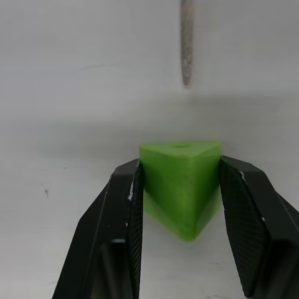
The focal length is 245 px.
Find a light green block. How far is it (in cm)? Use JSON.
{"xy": [181, 181], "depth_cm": 7.9}
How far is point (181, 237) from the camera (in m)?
0.09
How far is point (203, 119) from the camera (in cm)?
9.7
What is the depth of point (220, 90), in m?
0.09
